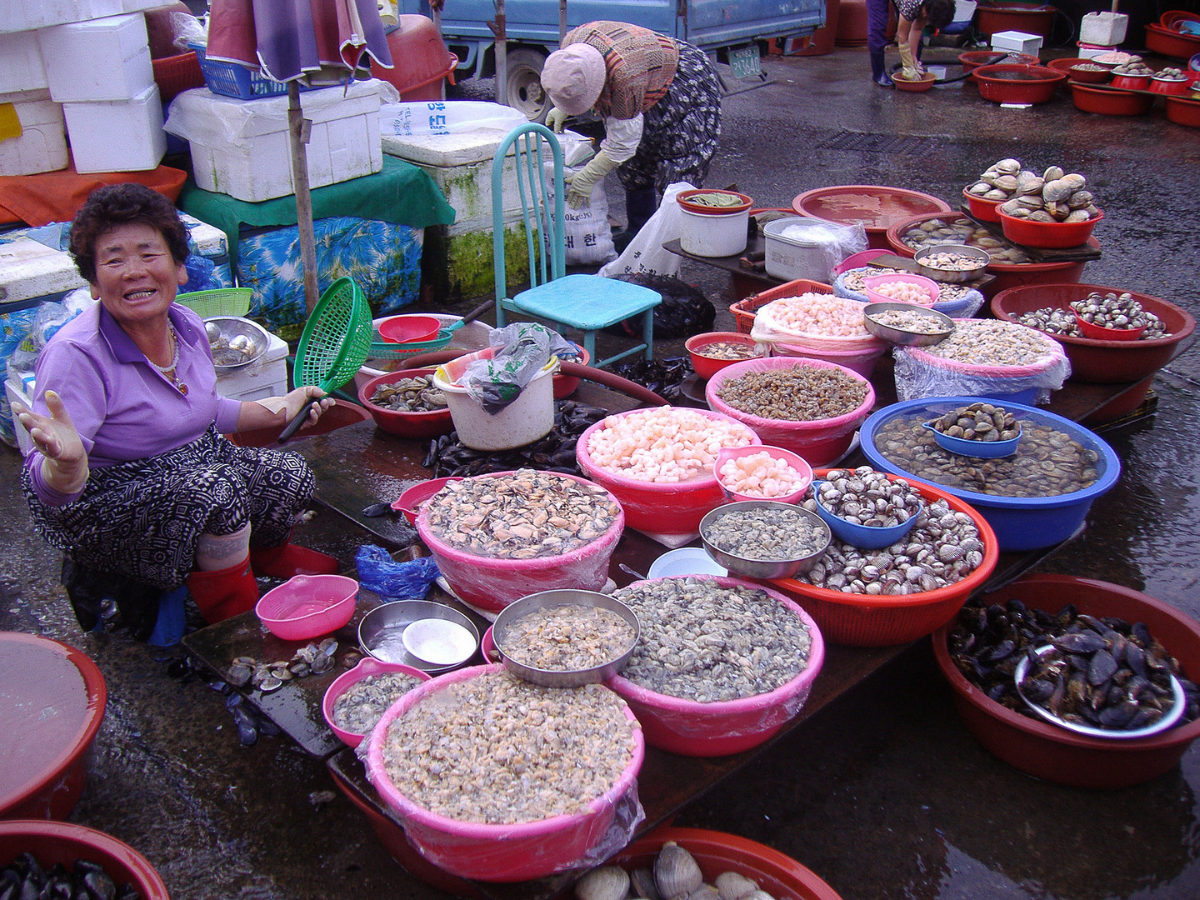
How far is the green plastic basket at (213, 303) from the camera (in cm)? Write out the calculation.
Edges: (175, 300), (252, 294)
Real size ≈ 34.7 cm
Size in the image = √((252 − 175)² + (300 − 294)²) = 77 px
Focal length ≈ 860 px
Depth = focal length × real size ÷ size in the image = 860 × 34.7 ÷ 77 = 387.6 cm
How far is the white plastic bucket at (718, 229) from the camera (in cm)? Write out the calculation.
Edges: (680, 232), (747, 232)
Real size ≈ 37.2 cm
Size in the image = 747 − 680 = 67 px
Depth = focal length × real size ÷ size in the image = 860 × 37.2 ÷ 67 = 477.5 cm
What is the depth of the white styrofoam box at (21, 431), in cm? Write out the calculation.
Edges: (25, 373), (24, 457)
Real size ≈ 33.9 cm
Size in the image = √((25 − 24)² + (457 − 373)²) = 84 px
Depth = focal length × real size ÷ size in the image = 860 × 33.9 ÷ 84 = 347.1 cm
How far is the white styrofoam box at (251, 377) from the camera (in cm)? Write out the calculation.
Edges: (216, 374), (287, 374)
Real size ≈ 30.3 cm
Size in the image = 287 − 216 = 71 px
Depth = focal length × real size ÷ size in the image = 860 × 30.3 ÷ 71 = 367.0 cm
